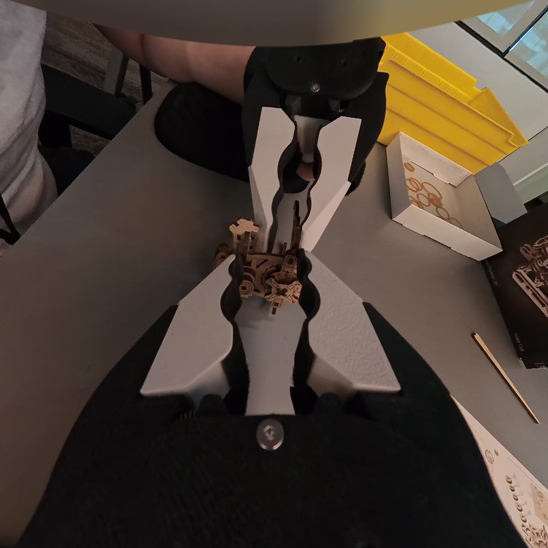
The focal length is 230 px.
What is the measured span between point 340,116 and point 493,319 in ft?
1.112

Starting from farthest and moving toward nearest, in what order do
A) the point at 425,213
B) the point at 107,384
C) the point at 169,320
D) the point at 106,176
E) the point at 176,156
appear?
the point at 425,213 > the point at 176,156 > the point at 106,176 > the point at 169,320 > the point at 107,384

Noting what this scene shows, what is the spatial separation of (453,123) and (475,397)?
0.400m

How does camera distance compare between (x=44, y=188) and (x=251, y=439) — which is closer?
(x=251, y=439)

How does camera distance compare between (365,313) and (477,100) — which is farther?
(477,100)

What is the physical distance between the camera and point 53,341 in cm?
14.1

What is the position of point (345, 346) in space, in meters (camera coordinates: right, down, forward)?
(0.023, 0.024, 0.074)

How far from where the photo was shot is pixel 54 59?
119.1cm

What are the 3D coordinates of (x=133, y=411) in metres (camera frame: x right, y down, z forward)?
(-0.035, 0.035, 0.058)

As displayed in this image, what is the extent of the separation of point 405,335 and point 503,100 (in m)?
3.302

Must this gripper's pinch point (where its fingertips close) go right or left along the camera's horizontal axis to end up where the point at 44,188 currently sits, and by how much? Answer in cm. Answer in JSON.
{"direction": "left", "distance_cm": 25.1}

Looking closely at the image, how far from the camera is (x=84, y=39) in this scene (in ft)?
4.384

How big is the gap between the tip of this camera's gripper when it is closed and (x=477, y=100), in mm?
650

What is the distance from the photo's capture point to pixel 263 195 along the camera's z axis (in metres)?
0.153

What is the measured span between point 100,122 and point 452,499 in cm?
51.0

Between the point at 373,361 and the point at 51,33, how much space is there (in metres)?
2.195

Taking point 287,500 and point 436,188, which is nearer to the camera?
point 287,500

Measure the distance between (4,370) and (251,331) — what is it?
14.5 cm

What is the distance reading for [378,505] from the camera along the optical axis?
41 mm

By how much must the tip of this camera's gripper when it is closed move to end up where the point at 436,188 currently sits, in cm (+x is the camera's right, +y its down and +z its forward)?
(29.9, -14.2, 26.7)

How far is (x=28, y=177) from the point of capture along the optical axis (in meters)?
0.225

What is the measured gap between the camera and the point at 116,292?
6.52 inches

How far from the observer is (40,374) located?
0.437 ft

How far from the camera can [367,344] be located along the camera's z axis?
0.075 metres

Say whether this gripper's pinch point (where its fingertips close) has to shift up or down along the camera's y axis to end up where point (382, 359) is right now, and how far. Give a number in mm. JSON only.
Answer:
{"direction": "down", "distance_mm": 39}

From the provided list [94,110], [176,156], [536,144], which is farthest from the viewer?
[536,144]

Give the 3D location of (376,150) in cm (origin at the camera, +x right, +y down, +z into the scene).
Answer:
(18.0, -21.9, 40.7)
